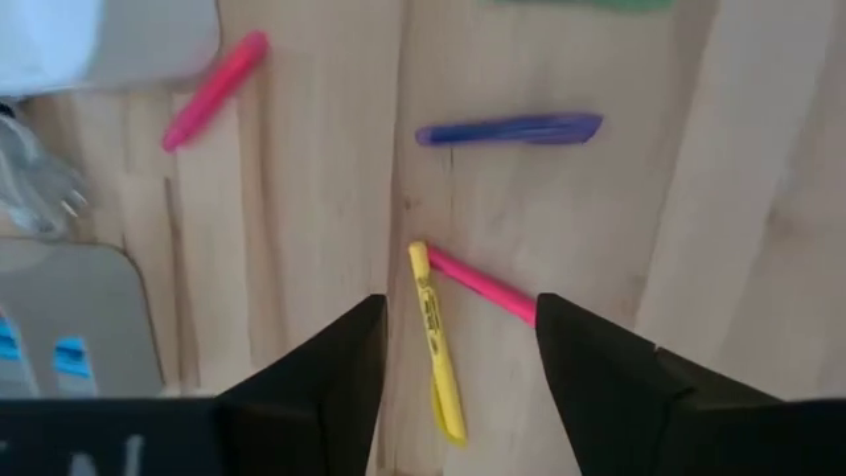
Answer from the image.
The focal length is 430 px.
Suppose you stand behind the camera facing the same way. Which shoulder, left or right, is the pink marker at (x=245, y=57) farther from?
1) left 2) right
2
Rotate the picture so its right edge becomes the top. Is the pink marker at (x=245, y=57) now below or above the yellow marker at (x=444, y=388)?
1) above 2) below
2
